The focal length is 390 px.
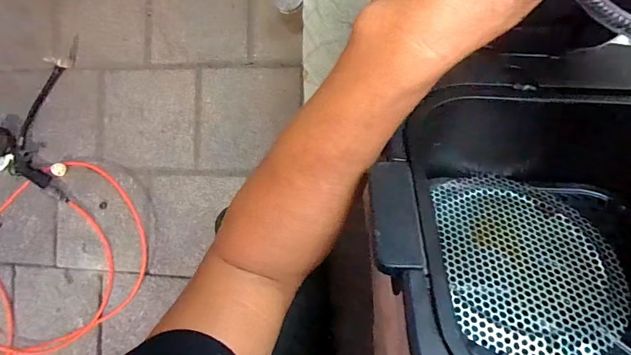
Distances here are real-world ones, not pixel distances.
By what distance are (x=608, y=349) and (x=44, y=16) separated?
4.277ft

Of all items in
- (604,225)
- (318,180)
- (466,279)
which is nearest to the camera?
(318,180)

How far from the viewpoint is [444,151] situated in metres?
0.392

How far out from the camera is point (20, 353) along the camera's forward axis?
95.8 centimetres

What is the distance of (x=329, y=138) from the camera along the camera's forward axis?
265 mm

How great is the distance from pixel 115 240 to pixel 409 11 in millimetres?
925

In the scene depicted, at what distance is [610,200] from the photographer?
374mm

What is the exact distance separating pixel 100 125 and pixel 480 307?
3.027 feet

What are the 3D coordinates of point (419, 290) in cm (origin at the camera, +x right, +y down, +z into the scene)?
(5.3, 5.8, 20.9)

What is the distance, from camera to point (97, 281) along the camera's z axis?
928mm

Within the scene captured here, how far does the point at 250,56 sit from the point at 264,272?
2.291 ft

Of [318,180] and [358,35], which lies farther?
[318,180]

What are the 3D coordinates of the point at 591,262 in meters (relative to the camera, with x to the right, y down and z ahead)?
(0.223, 0.068, 0.335)

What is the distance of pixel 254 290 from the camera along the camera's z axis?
29.4cm

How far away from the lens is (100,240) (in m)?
0.930

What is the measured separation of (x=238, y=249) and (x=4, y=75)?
104.4cm

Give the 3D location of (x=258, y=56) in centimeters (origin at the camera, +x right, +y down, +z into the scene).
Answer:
(-13.3, -28.0, 89.0)

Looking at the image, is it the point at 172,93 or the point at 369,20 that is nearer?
the point at 369,20

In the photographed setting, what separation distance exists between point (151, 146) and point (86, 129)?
0.591ft

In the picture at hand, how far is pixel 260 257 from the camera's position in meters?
0.296

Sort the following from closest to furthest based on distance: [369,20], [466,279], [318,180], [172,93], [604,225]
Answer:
[369,20], [318,180], [466,279], [604,225], [172,93]

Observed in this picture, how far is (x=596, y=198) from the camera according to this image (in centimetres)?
37.8

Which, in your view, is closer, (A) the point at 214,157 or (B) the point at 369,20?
(B) the point at 369,20
